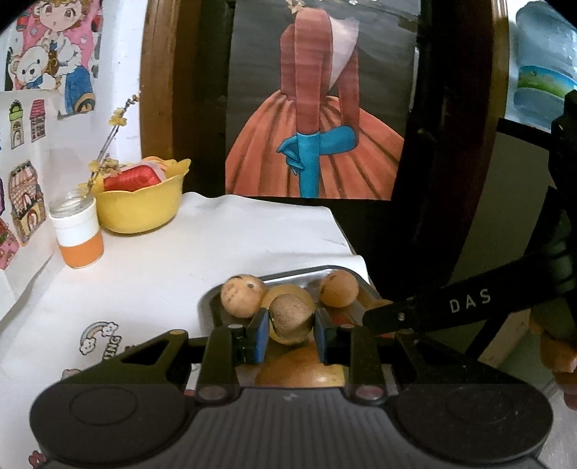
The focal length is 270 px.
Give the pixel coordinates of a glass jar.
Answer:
[78, 235]

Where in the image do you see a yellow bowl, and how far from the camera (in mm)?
[141,213], 388 mm

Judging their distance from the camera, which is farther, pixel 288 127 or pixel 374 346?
pixel 288 127

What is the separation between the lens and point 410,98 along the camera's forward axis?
0.75 metres

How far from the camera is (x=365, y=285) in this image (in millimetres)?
334

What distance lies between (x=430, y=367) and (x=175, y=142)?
2.077 ft

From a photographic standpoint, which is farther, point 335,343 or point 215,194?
point 215,194

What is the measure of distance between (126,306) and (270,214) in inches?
13.31

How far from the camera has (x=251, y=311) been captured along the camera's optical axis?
275 millimetres

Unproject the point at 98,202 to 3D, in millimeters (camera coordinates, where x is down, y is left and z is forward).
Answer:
(-78, 314, 350)

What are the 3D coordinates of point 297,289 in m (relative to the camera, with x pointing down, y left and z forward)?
(0.024, -0.004, 0.166)

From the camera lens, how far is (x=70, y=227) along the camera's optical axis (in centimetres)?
28.6

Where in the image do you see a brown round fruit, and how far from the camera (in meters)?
(290, 316), 0.150 meters

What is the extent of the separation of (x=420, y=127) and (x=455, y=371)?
98.0cm

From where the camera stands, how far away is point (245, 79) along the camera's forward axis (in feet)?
2.13

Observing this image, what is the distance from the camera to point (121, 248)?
15.28 inches

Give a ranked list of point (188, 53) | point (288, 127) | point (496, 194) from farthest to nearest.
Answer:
point (288, 127) → point (496, 194) → point (188, 53)

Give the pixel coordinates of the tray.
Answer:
(325, 271)

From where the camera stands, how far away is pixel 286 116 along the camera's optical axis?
2.398 feet

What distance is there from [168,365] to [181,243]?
1.246 ft

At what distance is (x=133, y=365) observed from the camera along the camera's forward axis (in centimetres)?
6.5
